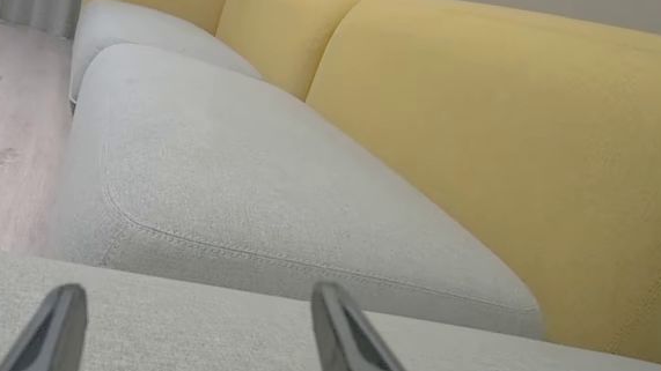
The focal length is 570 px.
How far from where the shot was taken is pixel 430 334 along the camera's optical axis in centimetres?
41.6

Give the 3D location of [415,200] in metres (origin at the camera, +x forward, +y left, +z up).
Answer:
(0.857, -0.115, -0.023)

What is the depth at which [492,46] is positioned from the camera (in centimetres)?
107.5

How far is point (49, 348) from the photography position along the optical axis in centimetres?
7.7

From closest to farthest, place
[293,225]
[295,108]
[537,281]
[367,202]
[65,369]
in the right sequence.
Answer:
[65,369] → [293,225] → [367,202] → [537,281] → [295,108]

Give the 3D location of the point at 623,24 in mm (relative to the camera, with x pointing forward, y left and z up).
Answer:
(1242, -535, 296)

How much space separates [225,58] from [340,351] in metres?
1.801

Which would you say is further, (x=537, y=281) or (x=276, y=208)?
(x=537, y=281)

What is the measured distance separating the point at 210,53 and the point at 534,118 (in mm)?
1120

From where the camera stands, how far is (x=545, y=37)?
1003 mm

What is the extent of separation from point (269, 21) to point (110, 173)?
5.093 feet

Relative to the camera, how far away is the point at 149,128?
2.309 feet

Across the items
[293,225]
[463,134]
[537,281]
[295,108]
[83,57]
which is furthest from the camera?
[83,57]

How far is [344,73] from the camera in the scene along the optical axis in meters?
1.486

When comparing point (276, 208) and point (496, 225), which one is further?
point (496, 225)

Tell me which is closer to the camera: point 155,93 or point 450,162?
point 155,93

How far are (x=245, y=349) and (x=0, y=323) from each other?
0.124m

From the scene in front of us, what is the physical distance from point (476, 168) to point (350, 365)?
0.936 m

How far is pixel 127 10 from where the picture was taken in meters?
2.116

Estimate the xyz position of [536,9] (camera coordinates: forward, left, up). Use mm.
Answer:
(1456, -447, 389)

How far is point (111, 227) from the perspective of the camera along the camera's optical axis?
19.57 inches

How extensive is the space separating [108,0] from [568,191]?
211.5cm

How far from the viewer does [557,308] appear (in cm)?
78.8
